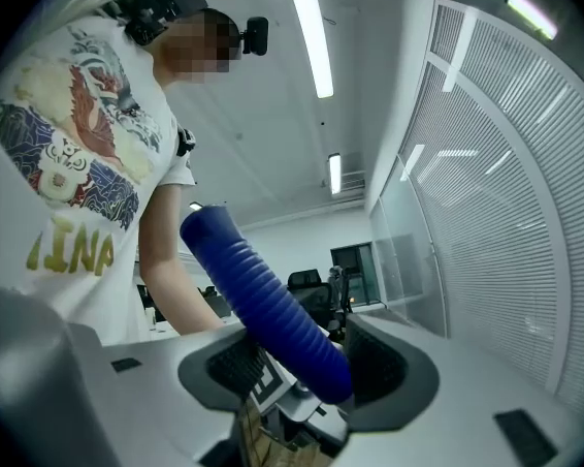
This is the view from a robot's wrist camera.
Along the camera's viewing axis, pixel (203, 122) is 230 centimeters out.
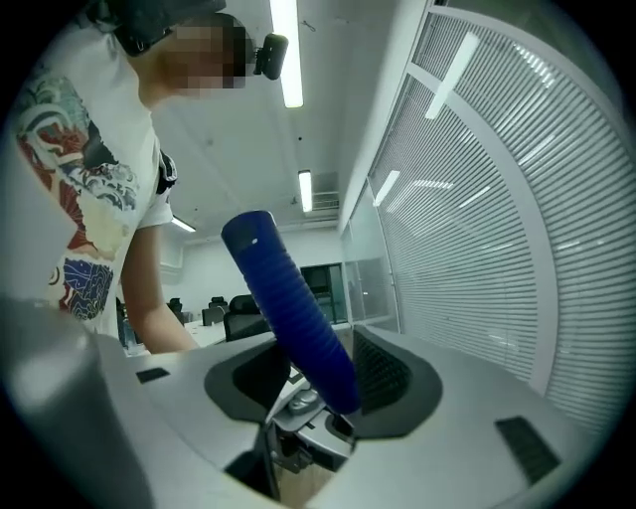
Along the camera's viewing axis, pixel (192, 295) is 403 centimeters out.
